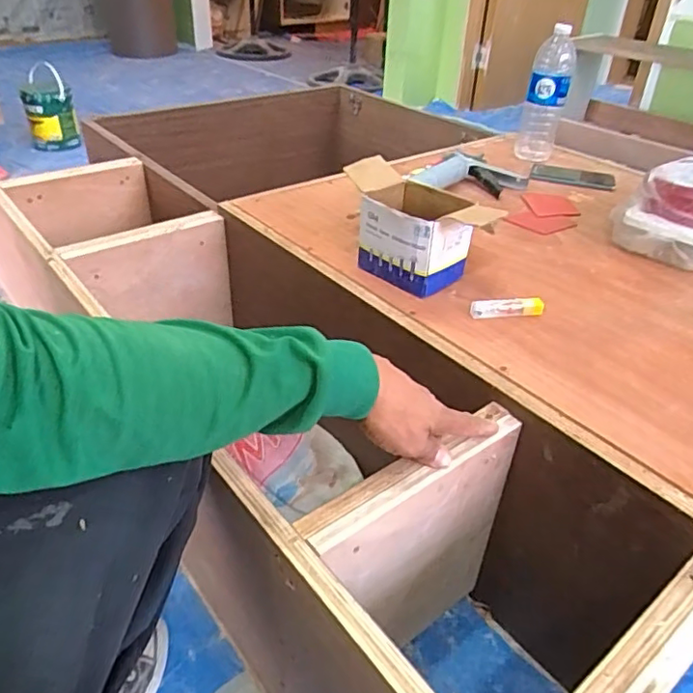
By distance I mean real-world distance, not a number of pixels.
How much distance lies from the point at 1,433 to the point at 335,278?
0.502m

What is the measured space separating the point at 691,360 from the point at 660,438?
148 mm

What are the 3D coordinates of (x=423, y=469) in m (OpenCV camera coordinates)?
(0.071, 0.113, 0.542)

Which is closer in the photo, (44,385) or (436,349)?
(44,385)

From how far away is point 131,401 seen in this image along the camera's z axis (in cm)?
37.8

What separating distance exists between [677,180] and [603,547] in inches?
20.14

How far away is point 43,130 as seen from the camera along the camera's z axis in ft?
6.822

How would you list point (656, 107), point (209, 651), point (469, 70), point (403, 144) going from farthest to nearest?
1. point (469, 70)
2. point (656, 107)
3. point (403, 144)
4. point (209, 651)

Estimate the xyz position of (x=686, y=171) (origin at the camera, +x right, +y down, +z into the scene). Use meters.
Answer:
(0.482, -0.248, 0.834)

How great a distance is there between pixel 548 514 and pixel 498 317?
0.236m

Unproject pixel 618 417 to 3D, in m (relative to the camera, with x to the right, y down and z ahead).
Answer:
(0.269, 0.070, 0.583)

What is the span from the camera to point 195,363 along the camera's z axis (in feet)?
1.318

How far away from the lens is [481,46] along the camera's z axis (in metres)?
2.418

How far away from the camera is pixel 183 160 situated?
5.112 ft

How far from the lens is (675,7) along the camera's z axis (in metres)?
1.786

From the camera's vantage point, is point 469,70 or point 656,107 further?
point 469,70

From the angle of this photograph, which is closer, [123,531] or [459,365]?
[123,531]

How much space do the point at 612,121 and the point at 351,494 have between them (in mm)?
1921

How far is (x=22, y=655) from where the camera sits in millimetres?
359

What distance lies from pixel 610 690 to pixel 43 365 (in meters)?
0.420

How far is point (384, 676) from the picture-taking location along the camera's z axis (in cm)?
39.8

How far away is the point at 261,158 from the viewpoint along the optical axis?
169.8 centimetres

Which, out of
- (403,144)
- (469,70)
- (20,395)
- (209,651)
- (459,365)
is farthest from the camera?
(469,70)
